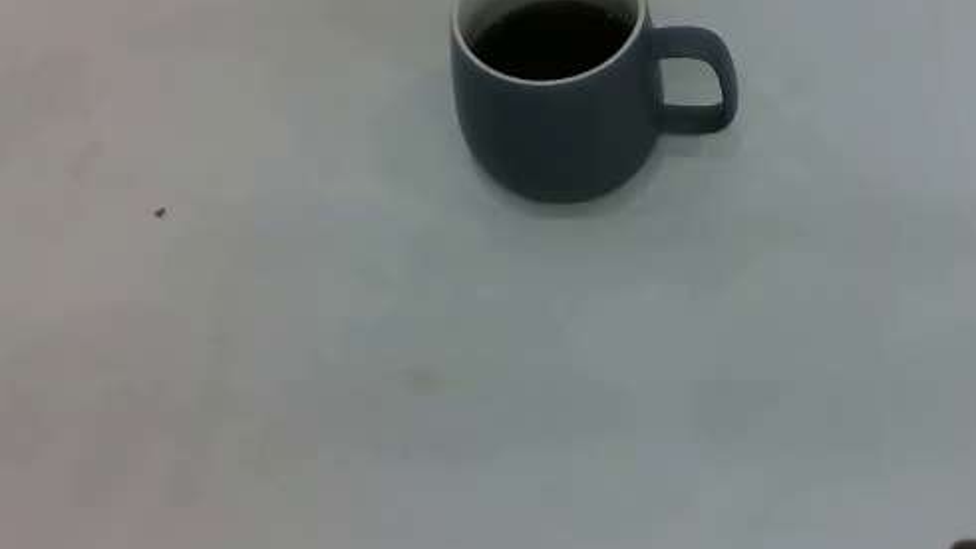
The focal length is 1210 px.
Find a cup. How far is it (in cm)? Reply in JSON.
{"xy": [557, 106], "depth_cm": 49.6}
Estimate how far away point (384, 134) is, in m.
0.583
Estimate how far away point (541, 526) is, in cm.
49.0
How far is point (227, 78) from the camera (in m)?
0.598
